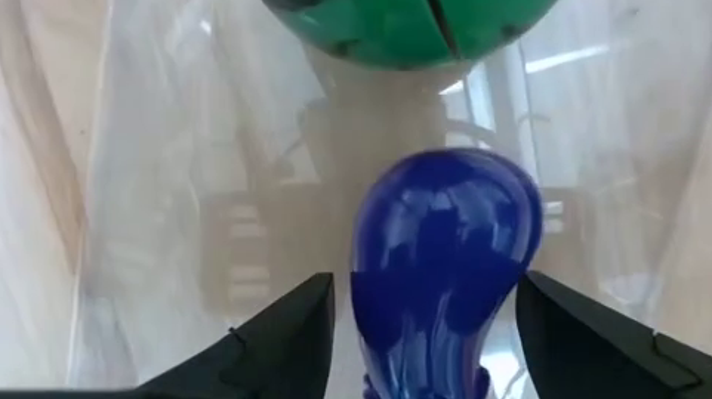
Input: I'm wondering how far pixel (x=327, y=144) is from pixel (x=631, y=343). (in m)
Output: That's roughly 0.079 m.
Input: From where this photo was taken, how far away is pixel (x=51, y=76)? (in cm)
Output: Maybe 12.0 cm.
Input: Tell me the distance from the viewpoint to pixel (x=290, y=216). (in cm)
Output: About 12.3 cm.
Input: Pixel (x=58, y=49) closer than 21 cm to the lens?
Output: yes
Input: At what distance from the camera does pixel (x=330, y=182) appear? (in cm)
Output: About 12.1 cm from the camera.
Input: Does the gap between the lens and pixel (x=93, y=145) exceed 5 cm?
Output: yes
